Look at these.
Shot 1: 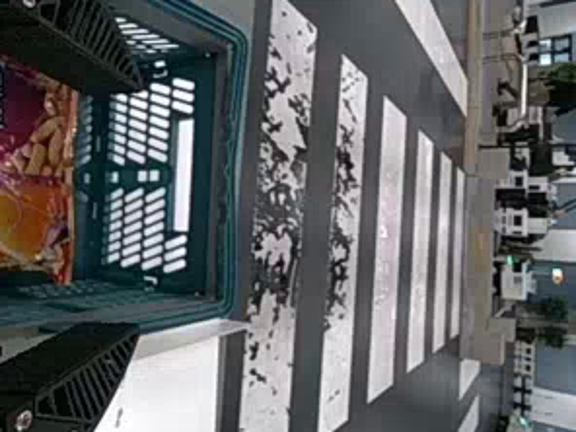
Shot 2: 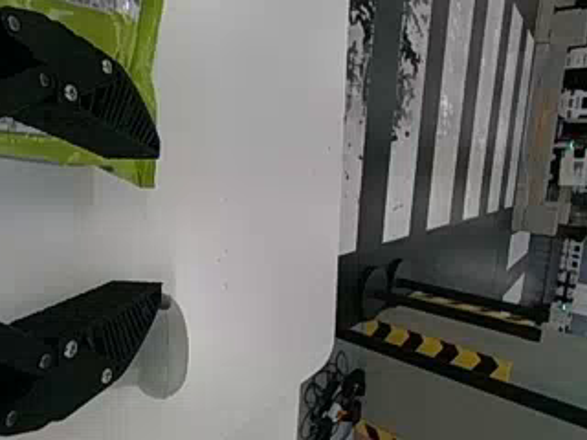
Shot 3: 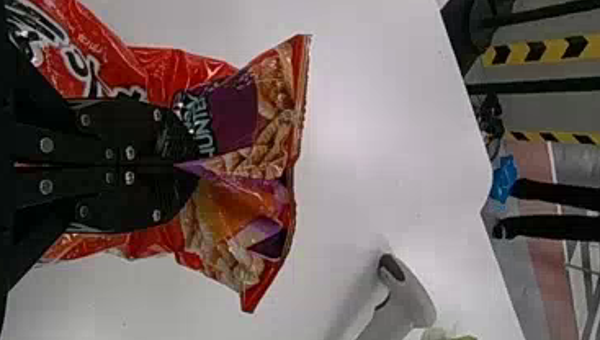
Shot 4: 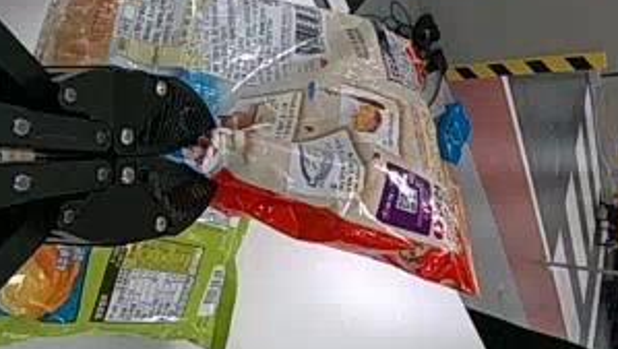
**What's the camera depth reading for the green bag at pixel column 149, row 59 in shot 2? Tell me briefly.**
It's about 254 millimeters away.

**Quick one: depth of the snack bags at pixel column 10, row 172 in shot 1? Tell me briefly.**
Approximately 284 millimeters.

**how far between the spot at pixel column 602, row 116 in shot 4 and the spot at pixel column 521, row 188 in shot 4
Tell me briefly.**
It's about 4680 millimeters.

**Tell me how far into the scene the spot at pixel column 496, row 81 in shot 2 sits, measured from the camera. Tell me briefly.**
Roughly 3981 millimeters from the viewpoint.

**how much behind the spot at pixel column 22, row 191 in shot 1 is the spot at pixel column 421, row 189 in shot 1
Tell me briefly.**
Looks like 3717 millimeters.

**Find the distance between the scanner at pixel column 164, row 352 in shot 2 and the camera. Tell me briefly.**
About 269 millimeters.

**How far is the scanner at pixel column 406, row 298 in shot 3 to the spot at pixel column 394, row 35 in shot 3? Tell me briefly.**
Looks like 317 millimeters.

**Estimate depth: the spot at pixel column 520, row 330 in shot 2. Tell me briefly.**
1873 millimeters from the camera.

